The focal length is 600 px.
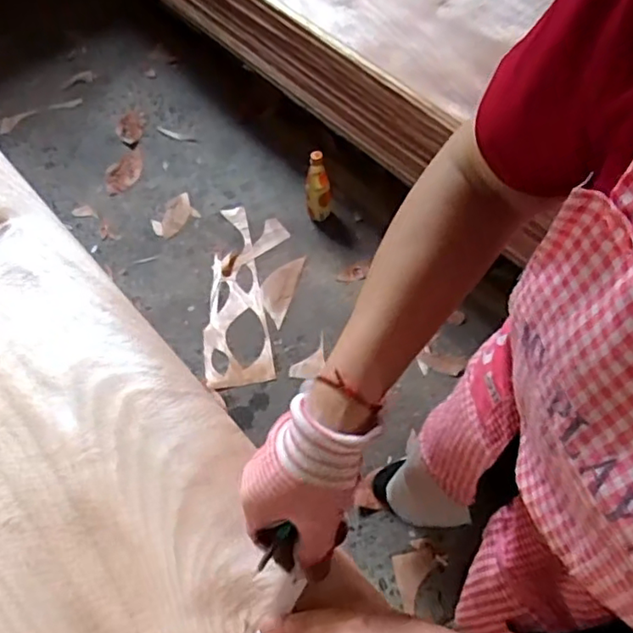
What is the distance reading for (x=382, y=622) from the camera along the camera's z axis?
375 mm

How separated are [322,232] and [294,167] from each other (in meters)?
0.301

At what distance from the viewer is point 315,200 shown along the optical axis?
1.519 m

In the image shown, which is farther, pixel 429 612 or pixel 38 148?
pixel 38 148

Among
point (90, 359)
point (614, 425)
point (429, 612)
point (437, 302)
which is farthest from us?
point (429, 612)

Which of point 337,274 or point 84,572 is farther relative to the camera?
point 337,274

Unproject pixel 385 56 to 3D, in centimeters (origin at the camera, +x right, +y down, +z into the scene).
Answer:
(14.0, -52.9, 122.1)

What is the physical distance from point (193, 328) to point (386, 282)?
110.4 cm

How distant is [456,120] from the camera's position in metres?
1.184

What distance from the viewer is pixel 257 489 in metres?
0.386

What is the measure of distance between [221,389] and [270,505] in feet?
3.218

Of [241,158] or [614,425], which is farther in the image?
[241,158]

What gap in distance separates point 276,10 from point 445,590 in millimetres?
1258

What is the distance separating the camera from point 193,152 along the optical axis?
1736 millimetres

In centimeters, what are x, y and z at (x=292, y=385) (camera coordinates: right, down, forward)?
(-5.6, 15.8, 137.6)

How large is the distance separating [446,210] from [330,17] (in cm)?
109.6

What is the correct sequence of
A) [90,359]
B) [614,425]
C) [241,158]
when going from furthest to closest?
1. [241,158]
2. [90,359]
3. [614,425]

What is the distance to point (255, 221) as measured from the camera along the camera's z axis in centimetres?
159.7

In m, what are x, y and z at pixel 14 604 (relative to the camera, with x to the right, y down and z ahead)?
(-0.208, 0.198, 0.411)

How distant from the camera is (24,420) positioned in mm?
494

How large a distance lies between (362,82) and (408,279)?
972mm

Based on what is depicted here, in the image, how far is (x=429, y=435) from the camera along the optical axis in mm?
721

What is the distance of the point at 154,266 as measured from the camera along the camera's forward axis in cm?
154.8
